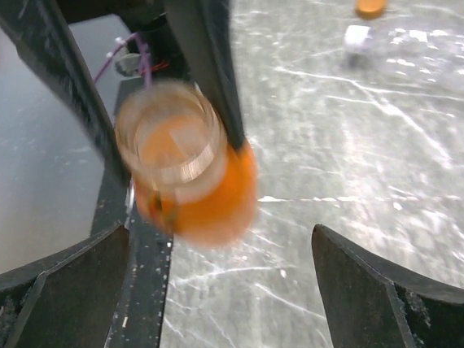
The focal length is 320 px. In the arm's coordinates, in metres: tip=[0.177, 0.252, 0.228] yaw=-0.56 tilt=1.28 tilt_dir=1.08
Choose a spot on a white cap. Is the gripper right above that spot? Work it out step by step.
White cap: at (356, 36)
Where the gripper would land: (219, 233)
Gap right in the image ~ 0.118 m
Gap up in the image ~ 0.284 m
Image right, in the arm's axes = (cos(yaw), sin(yaw)) = (cos(-0.56), sin(-0.56)) = (0.847, -0.531)
Image up, in the arm's axes = (-sin(yaw), cos(yaw)) = (0.531, 0.847)
Move = gap right * image right + gap up * image up = 0.118 * (0.847, -0.531) + 0.284 * (0.531, 0.847) = (0.251, 0.178) m
New position = tip + move = (0.177, 0.252) + (0.251, 0.178) = (0.428, 0.430) m
Length of the move = sqrt(0.251**2 + 0.178**2) = 0.308 m
Lined up (within 0.02 m)? 0.308 >= 0.02, so no
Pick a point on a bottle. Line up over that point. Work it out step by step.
Bottle: at (440, 53)
Where the gripper would land: (219, 233)
Gap right in the image ~ 0.222 m
Gap up in the image ~ 0.273 m
Image right, in the arm's axes = (cos(yaw), sin(yaw)) = (cos(-0.56), sin(-0.56)) = (0.847, -0.531)
Image up, in the arm's axes = (-sin(yaw), cos(yaw)) = (0.531, 0.847)
Move = gap right * image right + gap up * image up = 0.222 * (0.847, -0.531) + 0.273 * (0.531, 0.847) = (0.333, 0.113) m
New position = tip + move = (0.177, 0.252) + (0.333, 0.113) = (0.510, 0.365) m
Length of the move = sqrt(0.333**2 + 0.113**2) = 0.352 m
Lined up before the move (within 0.02 m)? 0.352 >= 0.02, so no
